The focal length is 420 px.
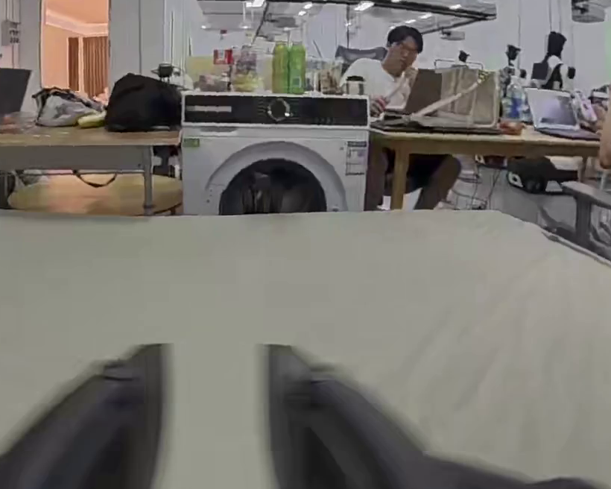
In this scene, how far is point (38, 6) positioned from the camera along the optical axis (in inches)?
180.99

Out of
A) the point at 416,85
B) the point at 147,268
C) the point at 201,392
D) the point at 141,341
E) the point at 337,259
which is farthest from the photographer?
the point at 416,85

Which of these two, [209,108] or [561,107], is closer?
[209,108]

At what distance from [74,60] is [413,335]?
23.288 feet

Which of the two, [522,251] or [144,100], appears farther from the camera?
[144,100]

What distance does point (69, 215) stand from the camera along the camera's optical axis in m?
0.90

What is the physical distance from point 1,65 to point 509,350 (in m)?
6.43

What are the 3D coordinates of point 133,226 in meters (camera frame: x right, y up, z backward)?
(-0.370, 0.033, -0.867)

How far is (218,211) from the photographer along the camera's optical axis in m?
1.31

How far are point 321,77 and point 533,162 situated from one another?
3.23m

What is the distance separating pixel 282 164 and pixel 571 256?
0.85 metres

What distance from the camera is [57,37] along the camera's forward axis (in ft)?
17.32

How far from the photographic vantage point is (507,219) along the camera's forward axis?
105.7 cm

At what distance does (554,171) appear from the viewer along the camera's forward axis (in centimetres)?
361.7

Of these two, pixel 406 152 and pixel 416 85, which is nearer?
pixel 406 152

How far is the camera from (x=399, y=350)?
0.50 m

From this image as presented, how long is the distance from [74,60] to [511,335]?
717.3 cm

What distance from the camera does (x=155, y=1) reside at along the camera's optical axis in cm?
506.7

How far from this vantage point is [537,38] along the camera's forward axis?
17.278ft

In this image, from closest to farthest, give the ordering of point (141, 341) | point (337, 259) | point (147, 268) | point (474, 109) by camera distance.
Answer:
point (141, 341) → point (147, 268) → point (337, 259) → point (474, 109)

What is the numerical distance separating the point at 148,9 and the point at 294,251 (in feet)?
19.16

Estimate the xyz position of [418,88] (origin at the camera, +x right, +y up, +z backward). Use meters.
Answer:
(0.465, 0.591, -1.574)

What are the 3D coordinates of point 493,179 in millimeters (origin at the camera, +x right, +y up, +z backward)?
(2029, 612, -4281)
